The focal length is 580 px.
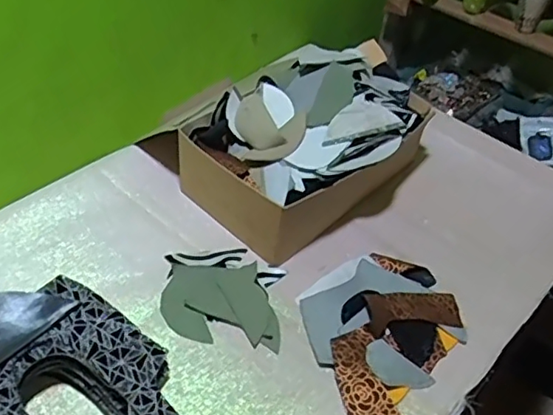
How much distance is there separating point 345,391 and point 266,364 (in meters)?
0.092

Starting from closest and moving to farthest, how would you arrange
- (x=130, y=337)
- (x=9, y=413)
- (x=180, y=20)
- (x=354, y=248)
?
(x=9, y=413), (x=130, y=337), (x=354, y=248), (x=180, y=20)

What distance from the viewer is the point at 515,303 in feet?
2.364

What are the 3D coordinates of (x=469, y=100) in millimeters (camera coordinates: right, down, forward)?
(385, -214, 1146)

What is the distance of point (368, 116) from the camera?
2.483 feet

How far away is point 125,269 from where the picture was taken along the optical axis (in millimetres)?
721

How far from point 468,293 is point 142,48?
56.2 centimetres

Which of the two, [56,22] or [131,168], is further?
[131,168]

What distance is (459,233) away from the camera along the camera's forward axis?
0.804m

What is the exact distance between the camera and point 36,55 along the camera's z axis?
0.697 metres

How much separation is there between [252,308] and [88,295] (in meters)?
0.192

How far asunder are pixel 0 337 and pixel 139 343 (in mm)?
132

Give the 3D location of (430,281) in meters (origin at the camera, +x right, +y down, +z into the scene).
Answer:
(0.198, 0.095, 0.741)

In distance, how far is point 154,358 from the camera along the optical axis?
0.592 meters

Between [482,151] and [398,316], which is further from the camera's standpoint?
[482,151]

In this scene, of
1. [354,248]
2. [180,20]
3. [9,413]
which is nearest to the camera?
[9,413]

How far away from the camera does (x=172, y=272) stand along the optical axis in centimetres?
71.2

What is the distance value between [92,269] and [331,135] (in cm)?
35.2

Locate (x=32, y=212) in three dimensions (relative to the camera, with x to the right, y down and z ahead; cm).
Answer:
(-32.8, 0.6, 77.1)

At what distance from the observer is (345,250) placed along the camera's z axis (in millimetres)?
768

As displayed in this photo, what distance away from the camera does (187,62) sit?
0.929 m

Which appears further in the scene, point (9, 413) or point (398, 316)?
point (398, 316)

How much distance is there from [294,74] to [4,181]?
0.411 metres
